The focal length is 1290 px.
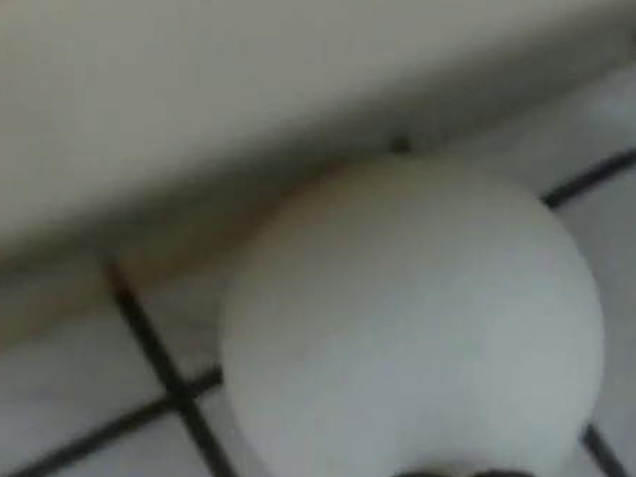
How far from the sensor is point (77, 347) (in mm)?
155

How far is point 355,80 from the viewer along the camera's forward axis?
70 millimetres

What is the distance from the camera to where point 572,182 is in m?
0.168

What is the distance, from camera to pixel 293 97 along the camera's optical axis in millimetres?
69

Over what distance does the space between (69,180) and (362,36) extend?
0.018 metres

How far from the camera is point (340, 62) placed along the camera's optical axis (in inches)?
2.77

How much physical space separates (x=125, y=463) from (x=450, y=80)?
89 millimetres

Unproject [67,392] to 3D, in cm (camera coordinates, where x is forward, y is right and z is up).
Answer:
(15.3, -2.9, -1.8)

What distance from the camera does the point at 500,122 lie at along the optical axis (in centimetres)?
16.9

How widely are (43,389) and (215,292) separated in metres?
0.023

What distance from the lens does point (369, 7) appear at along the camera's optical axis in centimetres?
7.2

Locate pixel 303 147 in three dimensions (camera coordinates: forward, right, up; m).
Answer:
(0.072, -0.001, 0.005)

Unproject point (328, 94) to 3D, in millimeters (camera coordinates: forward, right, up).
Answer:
(70, 1, 8)

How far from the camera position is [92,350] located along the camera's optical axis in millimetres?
155

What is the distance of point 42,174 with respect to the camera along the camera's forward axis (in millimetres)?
67

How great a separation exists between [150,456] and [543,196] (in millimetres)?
59

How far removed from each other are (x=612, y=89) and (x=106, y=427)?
8.0cm
